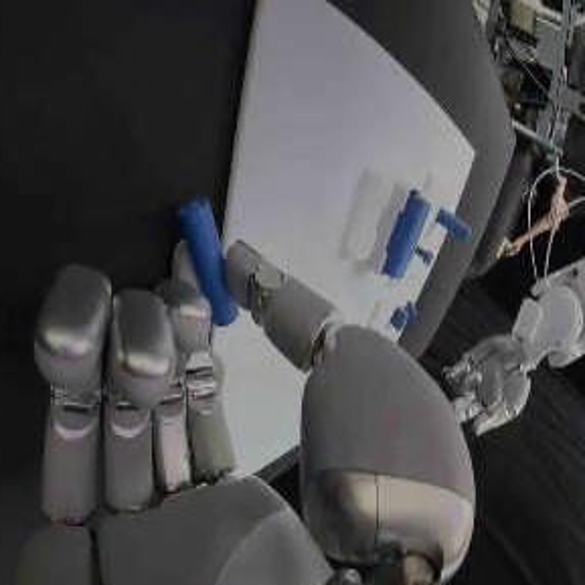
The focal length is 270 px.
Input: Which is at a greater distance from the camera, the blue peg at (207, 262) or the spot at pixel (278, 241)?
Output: The spot at pixel (278, 241).
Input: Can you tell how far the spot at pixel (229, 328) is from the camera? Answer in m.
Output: Around 0.172m.
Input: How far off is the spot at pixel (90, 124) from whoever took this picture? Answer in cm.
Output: Around 8.1cm.
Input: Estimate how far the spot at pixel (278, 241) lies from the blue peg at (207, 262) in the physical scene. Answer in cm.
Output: Around 5.5cm.
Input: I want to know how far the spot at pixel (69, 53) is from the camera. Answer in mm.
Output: Around 64mm.
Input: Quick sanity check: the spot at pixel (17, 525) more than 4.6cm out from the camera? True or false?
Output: True.
